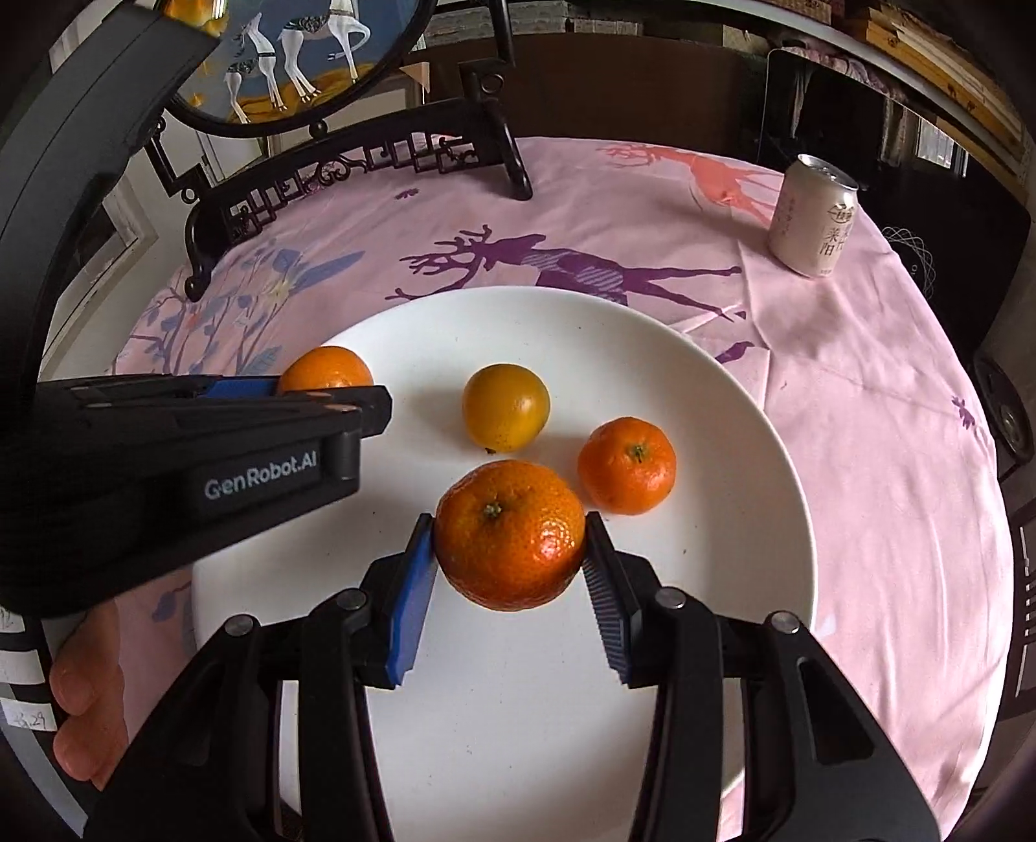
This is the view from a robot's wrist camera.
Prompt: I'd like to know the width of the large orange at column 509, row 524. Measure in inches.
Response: About 1.6 in.

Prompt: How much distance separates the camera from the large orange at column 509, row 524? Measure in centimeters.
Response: Around 9.8 cm.

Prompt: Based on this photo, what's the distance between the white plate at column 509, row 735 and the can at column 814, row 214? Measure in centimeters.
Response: approx 35.5 cm

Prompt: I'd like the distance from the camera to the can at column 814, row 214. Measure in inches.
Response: That's 7.7 in.

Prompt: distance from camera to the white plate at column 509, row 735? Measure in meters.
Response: Looks like 0.114 m.

